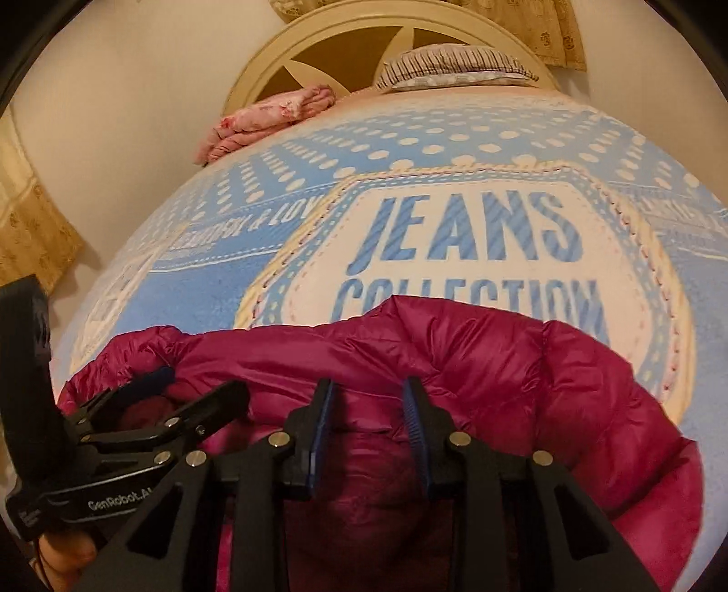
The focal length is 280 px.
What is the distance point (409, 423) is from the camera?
96 mm

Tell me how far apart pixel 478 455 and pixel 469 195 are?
0.218 m

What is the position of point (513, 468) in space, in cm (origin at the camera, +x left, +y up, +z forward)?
(-4.2, -4.5, 6.4)

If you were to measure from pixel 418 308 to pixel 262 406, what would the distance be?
91 millimetres

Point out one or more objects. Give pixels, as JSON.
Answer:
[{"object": "headboard", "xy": [355, 27]}]

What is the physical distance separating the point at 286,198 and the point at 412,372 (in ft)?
0.947

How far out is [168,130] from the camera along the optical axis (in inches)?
49.28

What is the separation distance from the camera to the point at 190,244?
0.337 metres

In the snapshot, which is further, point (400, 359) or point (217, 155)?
point (217, 155)

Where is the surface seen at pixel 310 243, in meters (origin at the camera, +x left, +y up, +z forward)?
(0.049, 0.061, 0.234)

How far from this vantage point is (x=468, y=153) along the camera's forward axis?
282mm

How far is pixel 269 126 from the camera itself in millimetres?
787

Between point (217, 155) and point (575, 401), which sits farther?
point (217, 155)

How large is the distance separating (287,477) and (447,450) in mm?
45

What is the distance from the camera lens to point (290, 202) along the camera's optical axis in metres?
0.309

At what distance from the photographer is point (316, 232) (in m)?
0.244

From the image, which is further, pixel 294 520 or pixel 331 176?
pixel 331 176

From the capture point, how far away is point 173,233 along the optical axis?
1.369 ft
